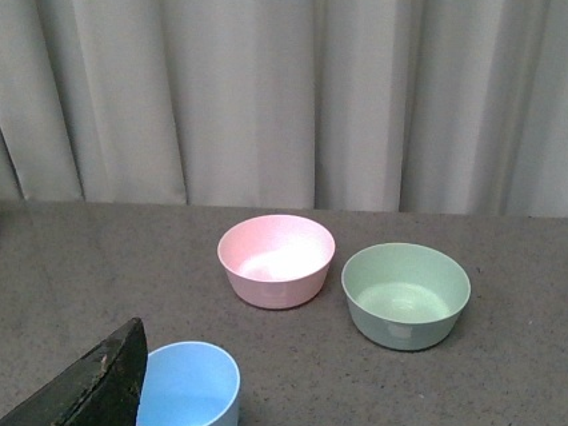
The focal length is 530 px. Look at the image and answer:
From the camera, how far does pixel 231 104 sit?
647 millimetres

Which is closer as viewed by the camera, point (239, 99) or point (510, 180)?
point (239, 99)

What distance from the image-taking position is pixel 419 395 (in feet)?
1.426

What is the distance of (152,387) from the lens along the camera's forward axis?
383 mm

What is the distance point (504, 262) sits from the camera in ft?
1.944

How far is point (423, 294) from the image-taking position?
0.533 m

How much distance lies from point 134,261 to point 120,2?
28.4 centimetres

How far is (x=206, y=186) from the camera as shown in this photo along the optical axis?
2.376 ft

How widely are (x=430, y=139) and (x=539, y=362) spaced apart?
320mm

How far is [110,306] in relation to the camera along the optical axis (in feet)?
1.796

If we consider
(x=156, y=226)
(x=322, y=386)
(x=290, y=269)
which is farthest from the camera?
(x=156, y=226)

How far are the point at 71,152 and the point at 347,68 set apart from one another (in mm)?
377

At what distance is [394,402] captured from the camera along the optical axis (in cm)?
42.9

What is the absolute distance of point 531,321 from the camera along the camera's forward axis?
505 mm

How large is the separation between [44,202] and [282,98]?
0.364 metres

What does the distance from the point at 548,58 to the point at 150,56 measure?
0.474 m

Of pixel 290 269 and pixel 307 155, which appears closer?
pixel 290 269

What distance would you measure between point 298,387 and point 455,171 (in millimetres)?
375

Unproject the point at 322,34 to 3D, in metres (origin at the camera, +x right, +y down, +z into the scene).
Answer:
(0.045, -0.210, 0.621)

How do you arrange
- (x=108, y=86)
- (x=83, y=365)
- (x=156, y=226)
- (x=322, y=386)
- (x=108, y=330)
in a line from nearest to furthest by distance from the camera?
(x=83, y=365) < (x=322, y=386) < (x=108, y=330) < (x=108, y=86) < (x=156, y=226)

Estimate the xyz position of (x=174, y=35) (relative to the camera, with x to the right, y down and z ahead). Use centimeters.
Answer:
(-12.8, -20.8, 62.7)

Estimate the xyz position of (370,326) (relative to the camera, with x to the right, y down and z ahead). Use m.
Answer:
(0.078, 0.102, 0.476)

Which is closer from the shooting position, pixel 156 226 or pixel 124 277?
pixel 124 277
